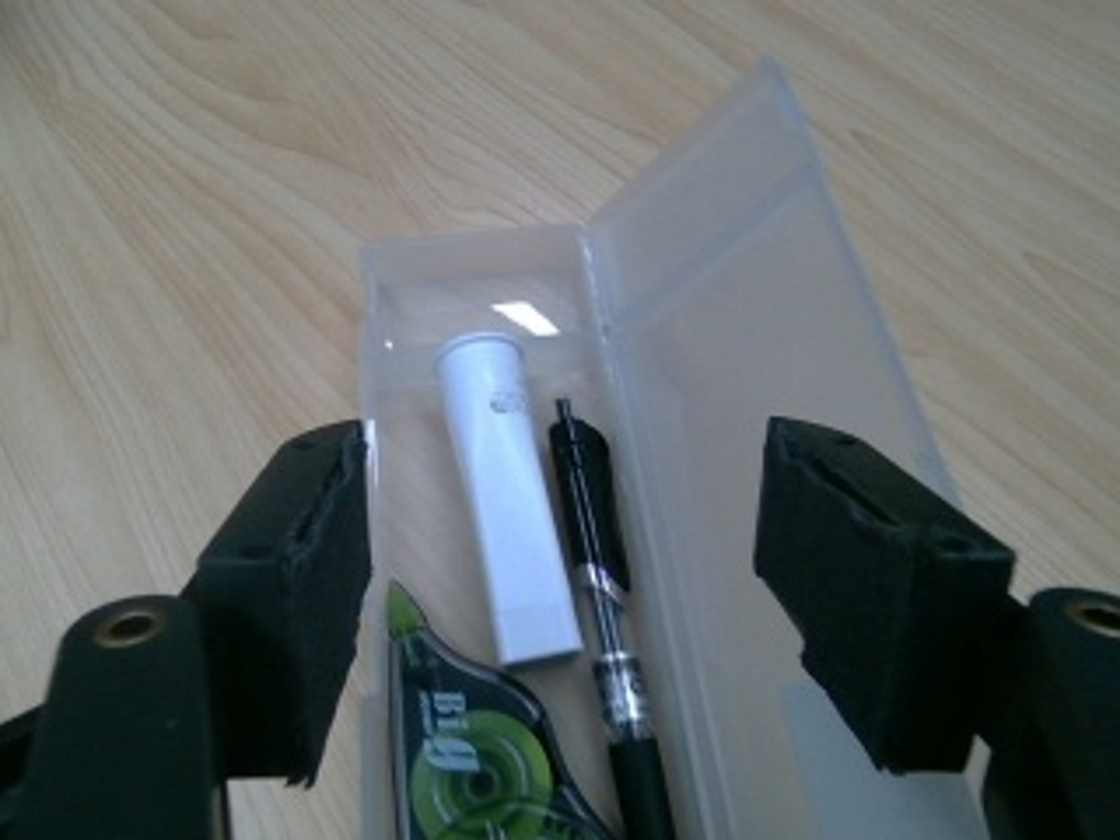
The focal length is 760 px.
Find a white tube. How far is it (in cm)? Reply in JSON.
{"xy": [533, 621], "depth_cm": 17.9}
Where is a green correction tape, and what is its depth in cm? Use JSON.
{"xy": [488, 789], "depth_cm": 16.6}
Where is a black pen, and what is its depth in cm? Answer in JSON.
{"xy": [579, 446], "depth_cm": 21.1}
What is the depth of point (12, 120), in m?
0.301
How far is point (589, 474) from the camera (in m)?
0.208
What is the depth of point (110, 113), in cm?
30.1
